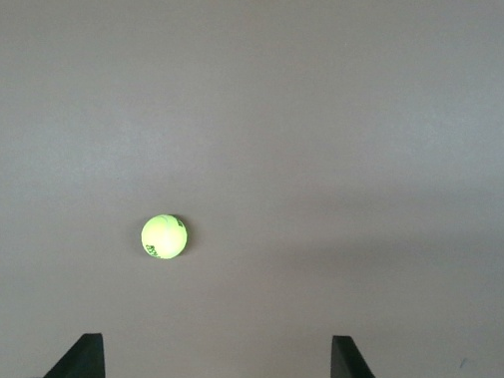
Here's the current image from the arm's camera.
left/right shift for the tennis ball seen at <164, 234> (inches; positive means right) = -4.2
forward reach from the gripper tips to the tennis ball seen at <164, 234> (inches) = 16.3
